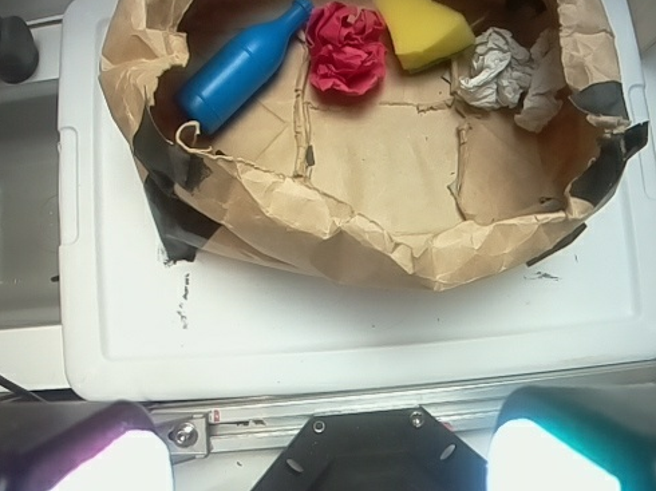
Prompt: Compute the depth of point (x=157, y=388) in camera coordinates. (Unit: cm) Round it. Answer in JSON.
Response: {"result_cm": 29}

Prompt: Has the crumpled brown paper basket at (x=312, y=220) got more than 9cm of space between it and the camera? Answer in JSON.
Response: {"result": true}

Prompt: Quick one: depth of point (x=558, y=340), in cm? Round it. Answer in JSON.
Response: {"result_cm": 31}

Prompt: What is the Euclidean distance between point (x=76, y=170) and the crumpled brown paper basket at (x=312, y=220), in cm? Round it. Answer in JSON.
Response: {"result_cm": 21}

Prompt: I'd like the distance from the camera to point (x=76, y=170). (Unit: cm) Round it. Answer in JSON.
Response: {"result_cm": 31}

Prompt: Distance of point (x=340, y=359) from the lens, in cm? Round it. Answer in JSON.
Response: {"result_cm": 30}

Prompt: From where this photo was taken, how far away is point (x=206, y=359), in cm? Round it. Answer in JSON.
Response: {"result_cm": 30}

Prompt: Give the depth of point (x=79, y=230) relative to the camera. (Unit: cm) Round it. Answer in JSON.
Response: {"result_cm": 31}

